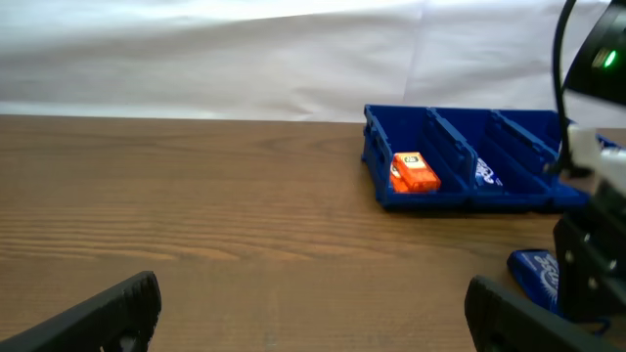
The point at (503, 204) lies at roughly 0.38 meters from the camera.
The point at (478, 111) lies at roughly 0.48 meters from the camera.
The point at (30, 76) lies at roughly 0.56 meters from the camera.
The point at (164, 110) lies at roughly 0.60 meters from the camera.
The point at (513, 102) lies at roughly 0.60 meters from the camera.
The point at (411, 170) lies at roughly 0.38 meters from the camera.
